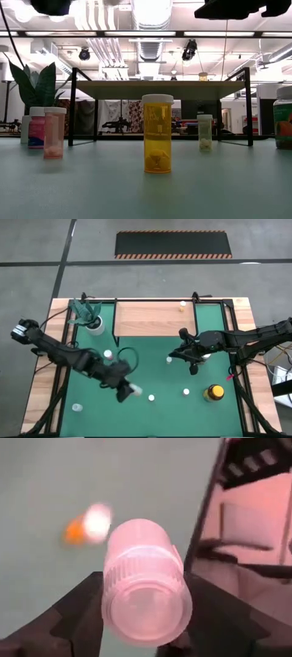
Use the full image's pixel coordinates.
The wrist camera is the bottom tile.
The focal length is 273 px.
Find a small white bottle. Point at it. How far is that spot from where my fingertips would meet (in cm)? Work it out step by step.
Where the fingertips would meet: at (144, 584), depth ≈ 11.0 cm
Small white bottle: at (141, 589), depth ≈ 9.0 cm
Ahead = object depth − fingertip depth = 9.0 − 11.0 = -2.0 cm
Right of the fingertips ≈ -0.3 cm
Down from the fingertips ≈ -0.2 cm
Distance = √(ahead² + right² + down²) = √((-2.0)² + (-0.3)² + (-0.2)²) = 2.0 cm
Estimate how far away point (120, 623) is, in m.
0.094
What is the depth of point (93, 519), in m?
0.256
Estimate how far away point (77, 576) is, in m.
0.304
